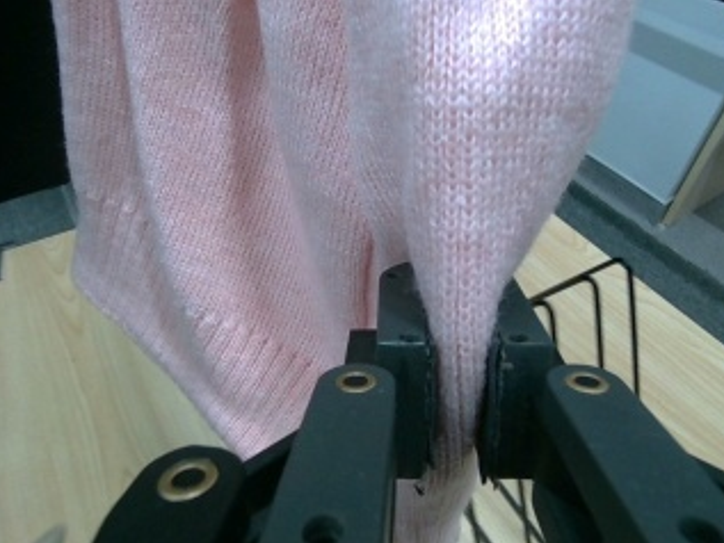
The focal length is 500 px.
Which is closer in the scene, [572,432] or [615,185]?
[572,432]

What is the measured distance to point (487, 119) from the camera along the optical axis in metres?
0.072

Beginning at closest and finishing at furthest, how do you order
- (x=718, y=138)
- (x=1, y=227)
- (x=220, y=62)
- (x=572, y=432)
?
(x=572, y=432)
(x=220, y=62)
(x=718, y=138)
(x=1, y=227)

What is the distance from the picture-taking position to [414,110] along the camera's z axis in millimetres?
76

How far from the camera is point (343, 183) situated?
0.130 meters

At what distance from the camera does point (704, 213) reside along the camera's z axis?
1.441 m

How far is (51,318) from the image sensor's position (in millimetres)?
449

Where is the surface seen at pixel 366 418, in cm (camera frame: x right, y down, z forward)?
(0.1, 1.9, 6.5)

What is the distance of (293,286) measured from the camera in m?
0.180

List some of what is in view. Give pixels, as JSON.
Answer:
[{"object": "wire rack", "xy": [599, 322]}]

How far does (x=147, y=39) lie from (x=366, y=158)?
8.5 centimetres

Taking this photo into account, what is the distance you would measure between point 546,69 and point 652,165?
1.542 metres

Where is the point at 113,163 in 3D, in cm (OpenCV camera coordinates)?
(-9.0, -3.9, 18.7)

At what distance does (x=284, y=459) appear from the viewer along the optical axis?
2.72 inches

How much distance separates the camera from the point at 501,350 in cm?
8.1

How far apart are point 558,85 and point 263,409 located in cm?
16.2

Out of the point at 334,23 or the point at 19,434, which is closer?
the point at 334,23
